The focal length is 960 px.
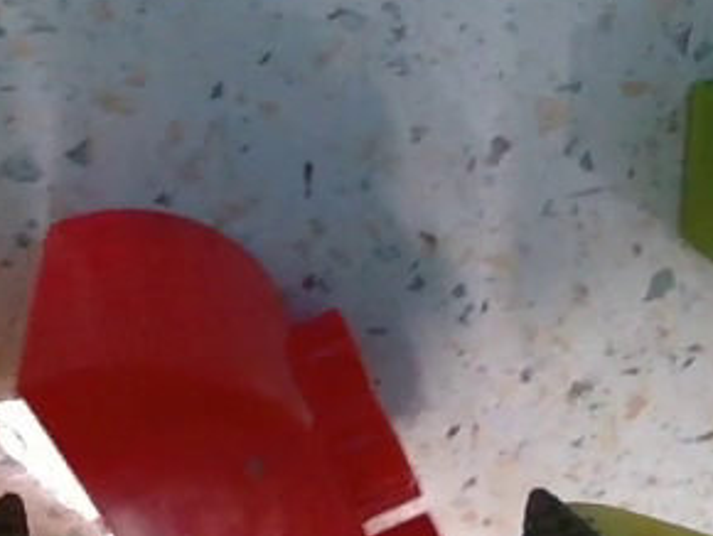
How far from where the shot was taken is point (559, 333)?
116 mm

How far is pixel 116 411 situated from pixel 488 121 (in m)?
0.05

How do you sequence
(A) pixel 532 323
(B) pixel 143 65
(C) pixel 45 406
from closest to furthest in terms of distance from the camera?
(C) pixel 45 406 < (B) pixel 143 65 < (A) pixel 532 323

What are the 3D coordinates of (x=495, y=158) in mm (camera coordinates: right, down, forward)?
(15, -12, 105)

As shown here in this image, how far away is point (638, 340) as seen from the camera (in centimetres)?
11.9

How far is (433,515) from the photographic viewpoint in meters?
0.12

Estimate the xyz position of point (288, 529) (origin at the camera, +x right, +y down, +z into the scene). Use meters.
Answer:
(-0.006, 0.022, 0.082)

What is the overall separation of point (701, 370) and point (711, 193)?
2.7 centimetres

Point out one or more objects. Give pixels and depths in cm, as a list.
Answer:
- curved red lego (217, 470): 7.8 cm

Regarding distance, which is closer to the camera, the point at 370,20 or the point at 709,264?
the point at 370,20

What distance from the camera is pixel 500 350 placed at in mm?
116

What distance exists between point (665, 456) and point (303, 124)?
0.07 meters

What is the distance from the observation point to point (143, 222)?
0.10 m

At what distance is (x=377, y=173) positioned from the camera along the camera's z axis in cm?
10.3

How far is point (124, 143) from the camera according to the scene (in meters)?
0.10

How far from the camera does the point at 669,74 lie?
10.5 cm

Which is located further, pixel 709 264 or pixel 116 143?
pixel 709 264

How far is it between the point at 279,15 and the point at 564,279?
0.05 meters
